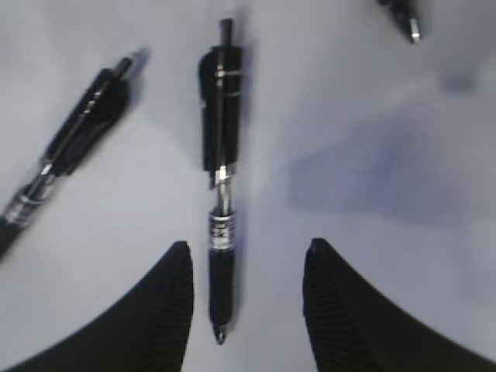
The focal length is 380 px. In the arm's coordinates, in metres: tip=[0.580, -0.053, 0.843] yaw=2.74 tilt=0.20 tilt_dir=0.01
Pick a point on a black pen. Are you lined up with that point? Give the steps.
Black pen: pixel (221, 232)
Spot straight below the gripper: (262, 183)
Offset right in the image ≈ -0.015 m
Offset up in the image ≈ -0.018 m
Image right, in the arm's axes = (cos(yaw), sin(yaw)) = (cos(2.74), sin(2.74)) = (-0.920, 0.391)
Image up, in the arm's axes = (-sin(yaw), cos(yaw)) = (-0.391, -0.920)
Move = offset right × image right + offset up × image up = -0.015 × (-0.920, 0.391) + (-0.018) × (-0.391, -0.920) = (0.021, 0.011) m
Target = tip + move = (0.580, -0.053) + (0.021, 0.011) = (0.601, -0.042) m
Distance to move = √(0.021² + 0.011²) = 0.024 m
Lined up (within 0.02 m)? 0.024 ≥ 0.02, so no
